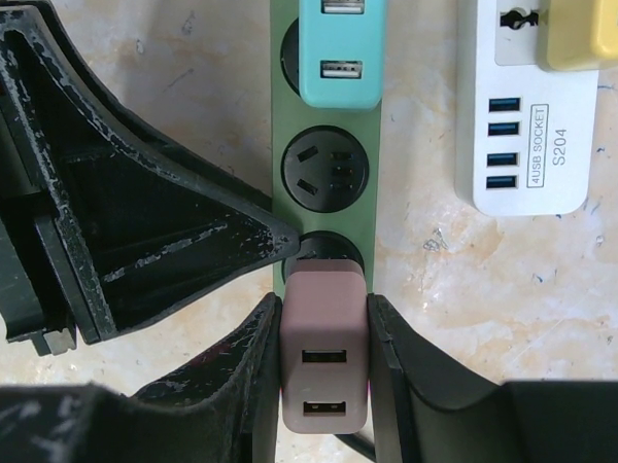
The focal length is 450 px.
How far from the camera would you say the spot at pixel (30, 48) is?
about 11.3 centimetres
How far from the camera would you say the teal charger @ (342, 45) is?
about 13.0 centimetres
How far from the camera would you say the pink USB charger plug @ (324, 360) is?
about 12.3 centimetres
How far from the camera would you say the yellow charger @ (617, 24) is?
about 12.3 centimetres
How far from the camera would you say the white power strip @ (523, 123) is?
about 17.3 centimetres
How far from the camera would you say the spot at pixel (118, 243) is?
about 15.0 centimetres
